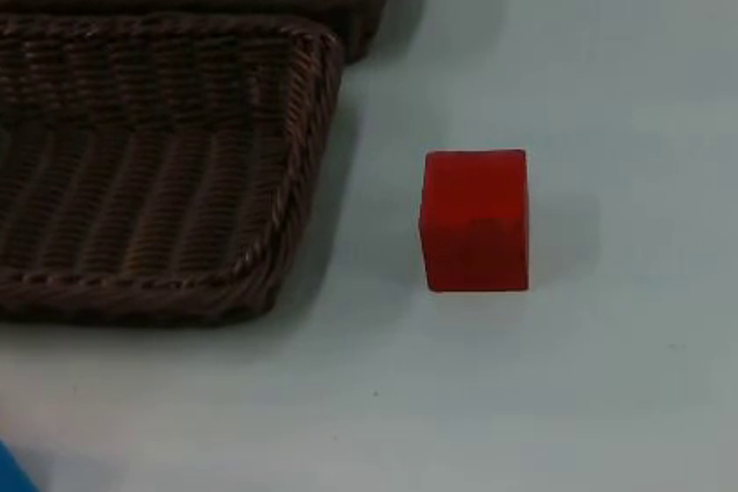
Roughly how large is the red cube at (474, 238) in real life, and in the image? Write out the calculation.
Real span ≈ 6.6 cm
Edge pixels: (474, 151), (474, 290)
Span in pixels = 290 - 151 = 139 px
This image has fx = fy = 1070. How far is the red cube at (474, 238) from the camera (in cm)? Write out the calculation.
Distance = focal length × real span / span in pixels = 1070 × 6.6 / 139 = 50.8 cm
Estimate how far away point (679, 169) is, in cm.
57.2
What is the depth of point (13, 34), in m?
0.566
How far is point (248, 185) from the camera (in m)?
0.554
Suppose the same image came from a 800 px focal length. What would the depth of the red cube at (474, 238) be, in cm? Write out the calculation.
Distance = focal length × real span / span in pixels = 800 × 6.6 / 139 = 38.0 cm
